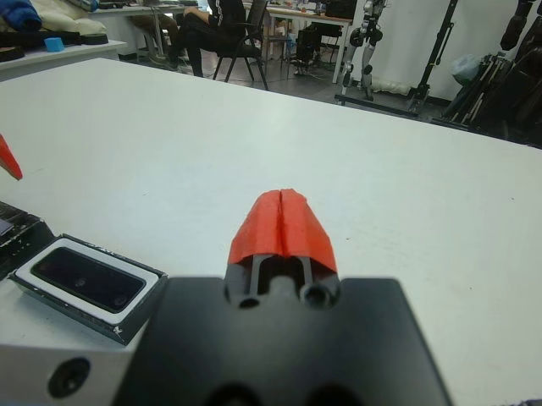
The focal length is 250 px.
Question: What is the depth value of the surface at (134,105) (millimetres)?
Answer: The depth is 486 millimetres.

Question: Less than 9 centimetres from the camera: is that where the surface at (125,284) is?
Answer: no

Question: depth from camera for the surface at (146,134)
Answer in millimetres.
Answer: Looks like 392 millimetres.

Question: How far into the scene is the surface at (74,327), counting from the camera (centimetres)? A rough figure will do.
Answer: I'd say 17 centimetres.

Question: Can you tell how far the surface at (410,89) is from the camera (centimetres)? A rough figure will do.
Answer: Maybe 265 centimetres.

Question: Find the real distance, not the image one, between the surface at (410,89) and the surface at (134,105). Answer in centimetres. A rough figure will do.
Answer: I'd say 296 centimetres.

